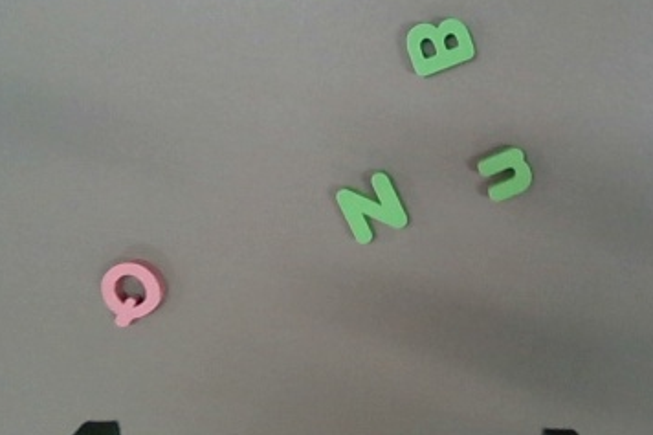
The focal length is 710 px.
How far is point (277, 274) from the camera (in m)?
0.393
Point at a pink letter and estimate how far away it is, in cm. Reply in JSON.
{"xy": [127, 289], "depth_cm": 39.7}
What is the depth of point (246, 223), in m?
0.386
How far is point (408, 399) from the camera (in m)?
0.408
